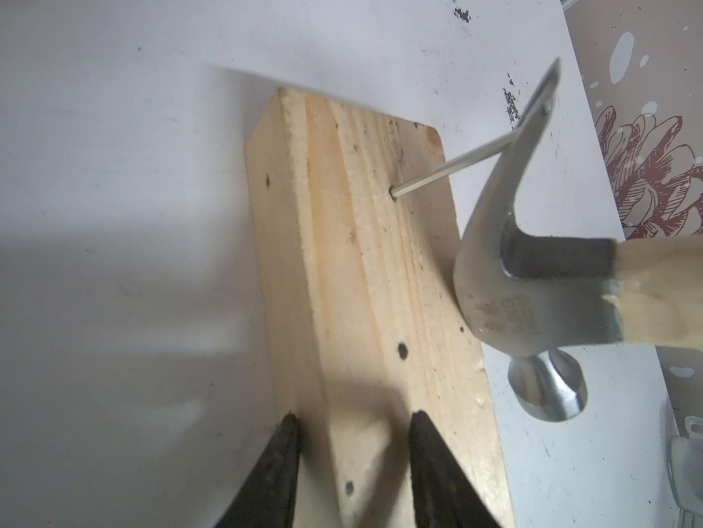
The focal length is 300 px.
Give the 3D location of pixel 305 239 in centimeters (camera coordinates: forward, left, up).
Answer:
(8.7, 1.4, 0.7)

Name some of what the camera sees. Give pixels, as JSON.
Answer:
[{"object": "nail", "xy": [458, 159]}]

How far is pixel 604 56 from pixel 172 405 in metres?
0.714

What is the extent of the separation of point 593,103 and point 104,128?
2.235 feet

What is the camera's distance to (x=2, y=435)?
7.4cm

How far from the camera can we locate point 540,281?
98 millimetres

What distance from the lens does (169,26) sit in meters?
0.110

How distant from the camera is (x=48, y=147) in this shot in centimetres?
8.5

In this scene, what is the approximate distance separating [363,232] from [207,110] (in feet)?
0.249

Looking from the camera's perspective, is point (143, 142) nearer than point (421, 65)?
Yes

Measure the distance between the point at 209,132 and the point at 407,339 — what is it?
0.103 m

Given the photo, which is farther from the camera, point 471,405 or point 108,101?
point 471,405

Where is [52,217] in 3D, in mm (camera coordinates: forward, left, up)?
(84, 84, 12)

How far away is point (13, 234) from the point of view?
0.079 m

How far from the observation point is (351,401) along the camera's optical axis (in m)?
0.087

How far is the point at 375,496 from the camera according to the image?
0.283 feet

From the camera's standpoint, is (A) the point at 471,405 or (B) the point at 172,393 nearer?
(B) the point at 172,393

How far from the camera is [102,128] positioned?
9.3 centimetres
